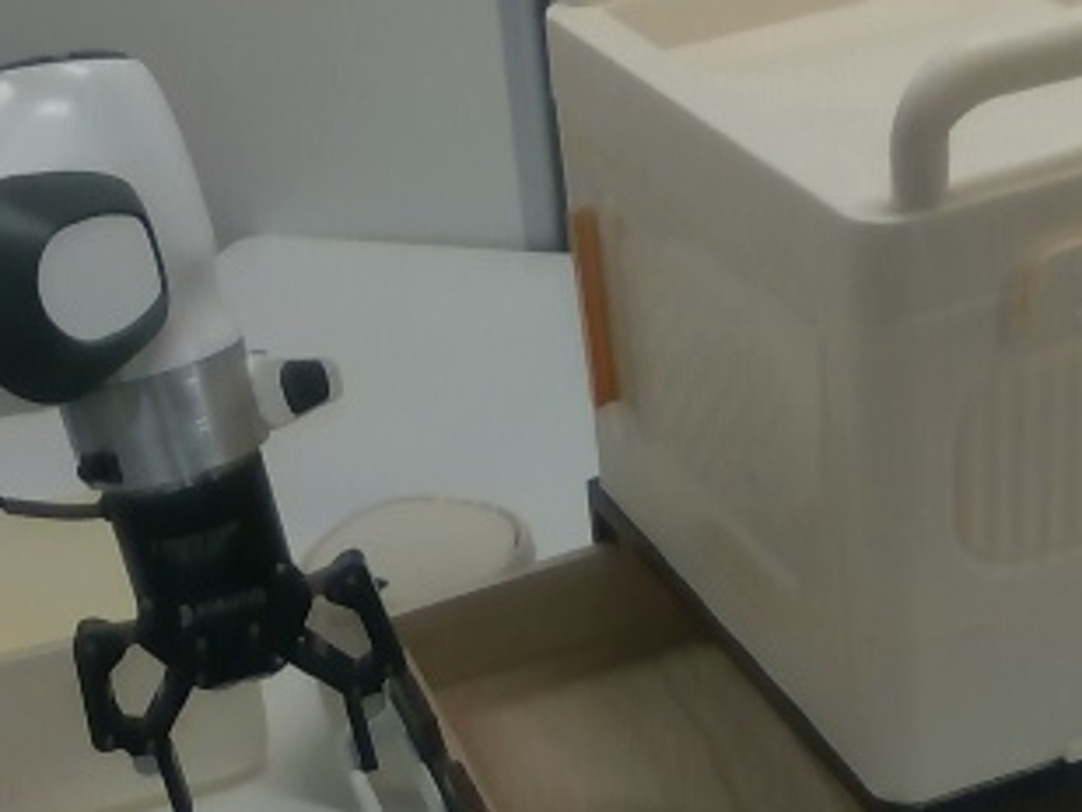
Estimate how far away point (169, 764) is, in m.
1.006
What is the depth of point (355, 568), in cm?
98.5
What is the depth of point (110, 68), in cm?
87.4
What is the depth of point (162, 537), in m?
0.941
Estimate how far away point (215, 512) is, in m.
0.940
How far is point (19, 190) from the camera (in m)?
0.822
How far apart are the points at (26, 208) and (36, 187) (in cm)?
1.6
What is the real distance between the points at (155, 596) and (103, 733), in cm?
7.9
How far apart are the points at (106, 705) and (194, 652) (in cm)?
5.0
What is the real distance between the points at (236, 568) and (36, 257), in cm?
18.6
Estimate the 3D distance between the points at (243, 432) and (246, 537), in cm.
4.7
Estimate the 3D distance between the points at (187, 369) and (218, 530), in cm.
7.4
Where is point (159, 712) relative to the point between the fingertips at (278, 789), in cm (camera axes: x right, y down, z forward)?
-5.2, -3.7, -3.5
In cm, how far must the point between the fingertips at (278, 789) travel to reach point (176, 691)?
7.6
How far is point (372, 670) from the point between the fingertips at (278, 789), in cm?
7.8
